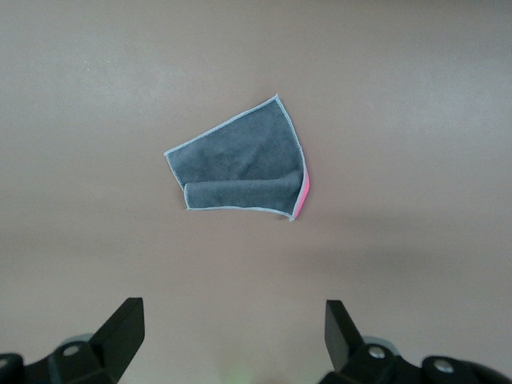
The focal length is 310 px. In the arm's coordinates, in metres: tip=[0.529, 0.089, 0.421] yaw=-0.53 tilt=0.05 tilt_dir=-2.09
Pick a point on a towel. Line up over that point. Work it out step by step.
Towel: at (246, 164)
Going straight down, the gripper lands at: (249, 188)
Error right in the image ≈ -0.006 m
Error up in the image ≈ 0.044 m
Image right, in the arm's axes = (cos(yaw), sin(yaw)) = (cos(-0.53), sin(-0.53)) = (0.863, -0.506)
Image up, in the arm's axes = (-sin(yaw), cos(yaw)) = (0.506, 0.863)
Move = error right · image right + error up · image up = -0.006 · (0.863, -0.506) + 0.044 · (0.506, 0.863) = (0.017, 0.041) m
New position = tip + move = (0.529, 0.089) + (0.017, 0.041) = (0.546, 0.130) m
Distance to move = √(0.017² + 0.041²) = 0.044 m
Lined up before the move (within 0.02 m)? 0.044 ≥ 0.02, so no
